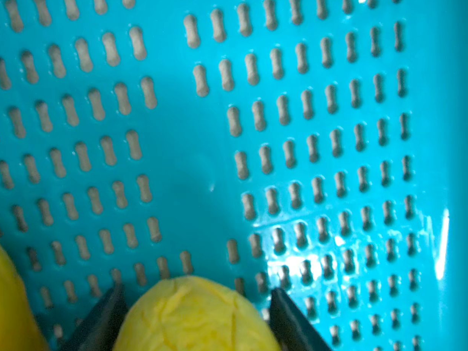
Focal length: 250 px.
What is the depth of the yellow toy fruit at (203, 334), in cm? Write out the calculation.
True span ≈ 4.3 cm
Edges: (118, 334), (273, 334)
Span in pixels = 273 - 118 = 155 px
Distance from the camera = focal length * true span / span in pixels = 250 * 4.3 / 155 = 6.9 cm
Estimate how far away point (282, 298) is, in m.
0.088
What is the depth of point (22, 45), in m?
0.080
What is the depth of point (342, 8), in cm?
8.7
